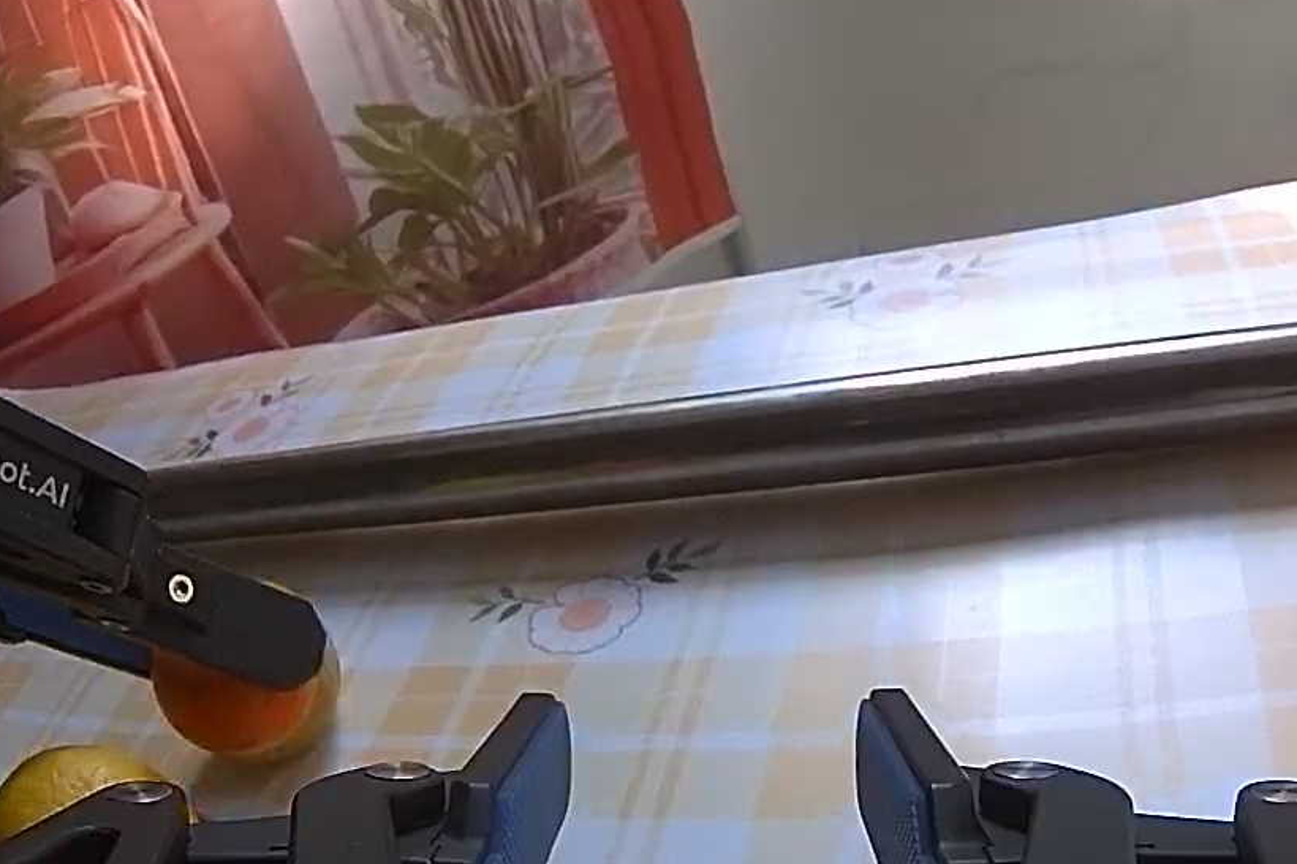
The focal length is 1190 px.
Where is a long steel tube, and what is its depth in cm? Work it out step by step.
Position in the image: (1141, 394)
Edge pixels: (1088, 348), (1100, 455)
Apparent size = √((1100 - 1088)² + (455 - 348)²) = 108 px
Physical size ≈ 2.7 cm
Distance from the camera = focal length · physical size / apparent size = 1190 · 2.7 / 108 = 29.8 cm
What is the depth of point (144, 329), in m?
0.96
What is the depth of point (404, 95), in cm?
103.1
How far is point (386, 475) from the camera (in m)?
0.35
